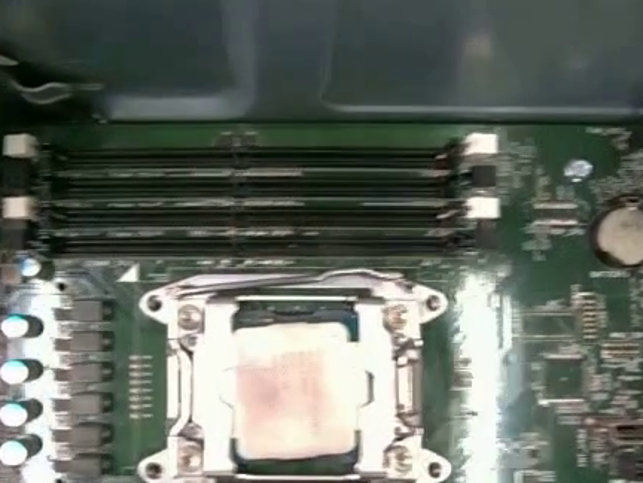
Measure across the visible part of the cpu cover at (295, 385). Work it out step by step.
Physical span: about 8.3 cm
Endpoints: (167, 385), (420, 385)
Span in the image = 420 - 167 = 253 px
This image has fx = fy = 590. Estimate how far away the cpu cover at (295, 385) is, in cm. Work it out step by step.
Distance = focal length * physical span / span in the image = 590 * 8.3 / 253 = 19.4 cm
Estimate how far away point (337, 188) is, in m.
0.200
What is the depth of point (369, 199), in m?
0.202
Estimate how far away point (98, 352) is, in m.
0.198
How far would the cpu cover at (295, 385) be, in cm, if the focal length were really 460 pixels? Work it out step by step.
Distance = focal length * physical span / span in the image = 460 * 8.3 / 253 = 15.1 cm
